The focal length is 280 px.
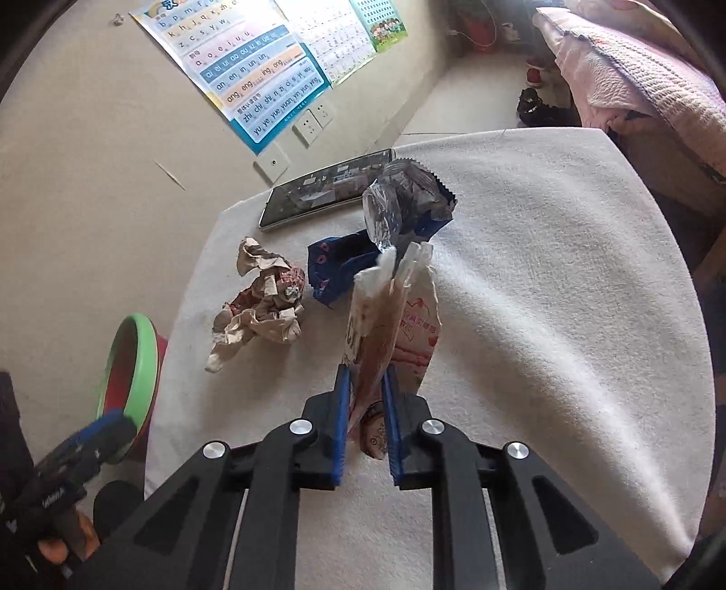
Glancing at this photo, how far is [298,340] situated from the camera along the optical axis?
0.695ft

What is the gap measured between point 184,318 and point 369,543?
1.048ft

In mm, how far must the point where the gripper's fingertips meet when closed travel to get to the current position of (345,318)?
79

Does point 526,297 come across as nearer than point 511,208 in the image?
Yes

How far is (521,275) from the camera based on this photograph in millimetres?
161

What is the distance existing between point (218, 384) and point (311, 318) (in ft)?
0.38

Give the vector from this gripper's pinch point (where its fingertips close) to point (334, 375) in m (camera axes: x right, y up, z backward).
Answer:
(-0.021, -0.011, -0.057)

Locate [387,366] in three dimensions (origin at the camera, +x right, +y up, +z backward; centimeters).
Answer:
(0.9, -2.3, -10.7)

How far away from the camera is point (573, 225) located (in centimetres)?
15.6

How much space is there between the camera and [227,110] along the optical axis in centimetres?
49.5

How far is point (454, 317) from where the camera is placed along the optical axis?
0.545 ft

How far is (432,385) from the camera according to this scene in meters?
0.16

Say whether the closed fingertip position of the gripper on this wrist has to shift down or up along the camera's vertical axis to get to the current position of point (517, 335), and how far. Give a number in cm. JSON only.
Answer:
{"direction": "up", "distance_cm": 2.0}

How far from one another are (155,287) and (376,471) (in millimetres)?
599

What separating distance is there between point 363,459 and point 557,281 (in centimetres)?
16.7

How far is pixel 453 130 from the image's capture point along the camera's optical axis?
970mm

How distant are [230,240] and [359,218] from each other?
0.19m

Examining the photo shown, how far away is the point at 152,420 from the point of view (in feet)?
0.83

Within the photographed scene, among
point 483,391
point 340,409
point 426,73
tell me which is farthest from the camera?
point 426,73

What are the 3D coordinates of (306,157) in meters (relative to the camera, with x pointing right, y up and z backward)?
(-0.174, 0.447, -0.743)

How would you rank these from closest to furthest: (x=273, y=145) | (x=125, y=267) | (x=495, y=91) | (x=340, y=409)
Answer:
(x=340, y=409), (x=125, y=267), (x=273, y=145), (x=495, y=91)

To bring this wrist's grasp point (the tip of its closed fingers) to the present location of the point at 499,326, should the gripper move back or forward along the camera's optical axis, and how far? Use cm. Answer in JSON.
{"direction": "forward", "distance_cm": 2.0}

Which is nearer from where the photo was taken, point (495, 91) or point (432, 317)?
point (432, 317)

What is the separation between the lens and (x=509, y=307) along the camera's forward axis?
0.15 metres

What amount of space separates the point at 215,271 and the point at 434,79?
171.1 centimetres

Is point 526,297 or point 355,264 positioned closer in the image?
point 526,297

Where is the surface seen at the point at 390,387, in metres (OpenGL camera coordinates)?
(0.010, -0.030, -0.098)
